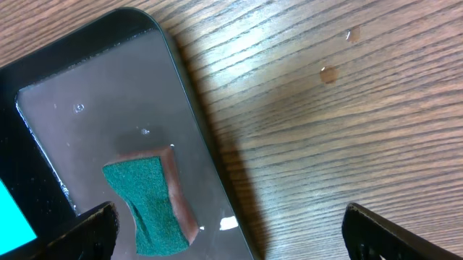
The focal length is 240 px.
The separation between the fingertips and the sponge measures 12 cm.
